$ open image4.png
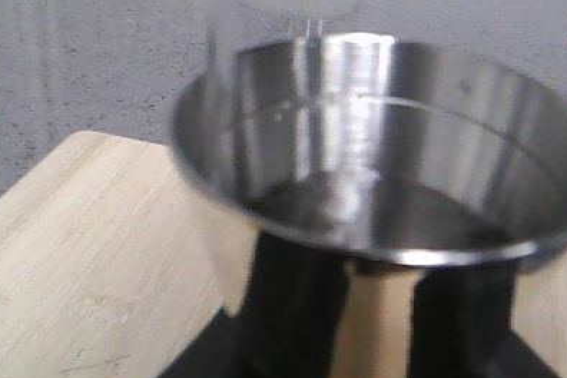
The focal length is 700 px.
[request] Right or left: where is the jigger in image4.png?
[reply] right
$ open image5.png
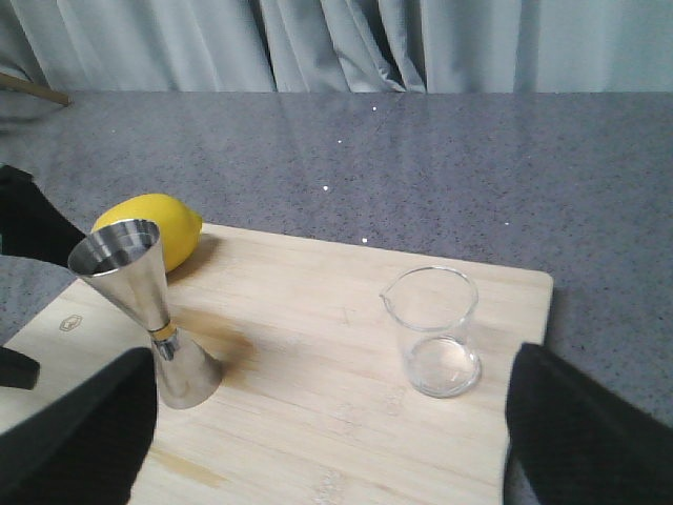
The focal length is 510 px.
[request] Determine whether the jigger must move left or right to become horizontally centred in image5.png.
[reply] right
